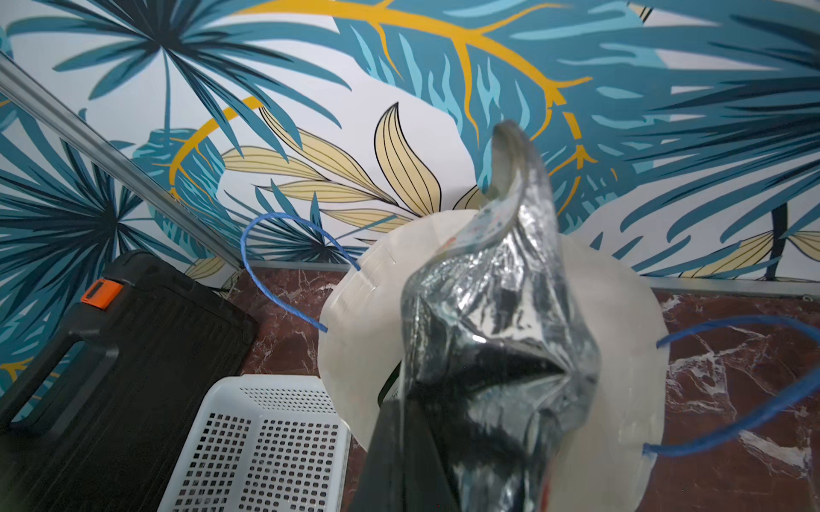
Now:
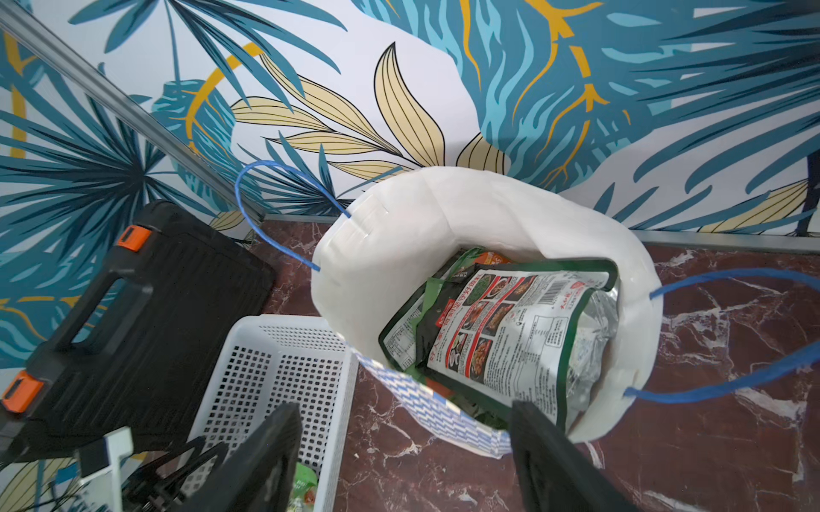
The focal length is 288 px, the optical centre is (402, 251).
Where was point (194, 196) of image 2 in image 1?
[171, 244]
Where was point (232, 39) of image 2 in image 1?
[232, 92]
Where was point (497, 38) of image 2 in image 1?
[496, 102]
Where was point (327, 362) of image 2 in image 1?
[316, 427]
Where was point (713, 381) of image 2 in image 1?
[720, 430]
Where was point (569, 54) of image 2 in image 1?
[562, 119]
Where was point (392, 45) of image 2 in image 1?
[395, 105]
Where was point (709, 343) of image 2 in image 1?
[709, 389]
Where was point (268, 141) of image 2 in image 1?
[258, 189]
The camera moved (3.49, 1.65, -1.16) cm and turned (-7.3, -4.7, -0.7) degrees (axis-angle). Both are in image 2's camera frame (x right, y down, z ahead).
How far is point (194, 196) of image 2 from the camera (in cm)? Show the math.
In image 1: (171, 244)
Lens distortion: small
Without the rotation = (171, 244) rotated by (7.3, 4.7, 0.7) degrees = (205, 206)
Shift in x = 205 - 194 = 11 px
Pixels from centre = 205 - 402 = -197 px
Depth = (focal length * move right - pixels from centre * move ahead) / shift = (288 * 3.49 - (-197) * (-1.16)) / 11 = (1005.12 - 228.52) / 11 = 776.6 / 11 = 70.6 cm
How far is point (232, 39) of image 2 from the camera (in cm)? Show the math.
In image 1: (232, 92)
Lens distortion: small, but non-square pixels can throw off triangulation
Depth ≈ 40.1 cm
